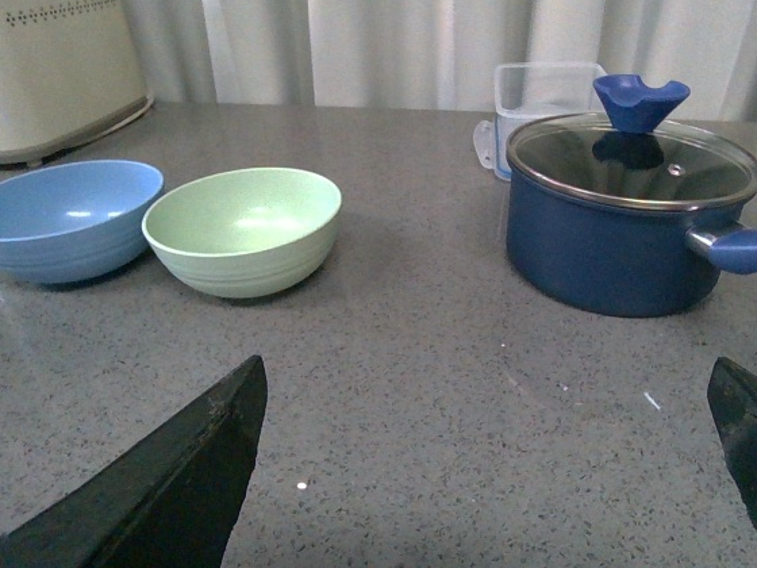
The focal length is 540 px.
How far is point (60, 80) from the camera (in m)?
0.619
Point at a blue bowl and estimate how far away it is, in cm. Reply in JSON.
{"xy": [70, 217], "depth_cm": 45.5}
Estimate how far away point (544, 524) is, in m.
0.240
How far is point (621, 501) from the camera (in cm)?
25.0
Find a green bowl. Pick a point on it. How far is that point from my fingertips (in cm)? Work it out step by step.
Where the fingertips would meet: at (475, 371), depth ≈ 10.0 cm
Green bowl: at (241, 233), depth ≈ 44.1 cm
Ahead = object depth - fingertip depth = 44.1 - 10.0 = 34.1 cm
Right of the fingertips ≈ -16.5 cm
Down from the fingertips ≈ -3.6 cm
Distance = √(ahead² + right² + down²) = √(34.1² + (-16.5)² + (-3.6)²) = 38.1 cm
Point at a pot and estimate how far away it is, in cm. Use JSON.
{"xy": [626, 229], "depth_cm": 32.8}
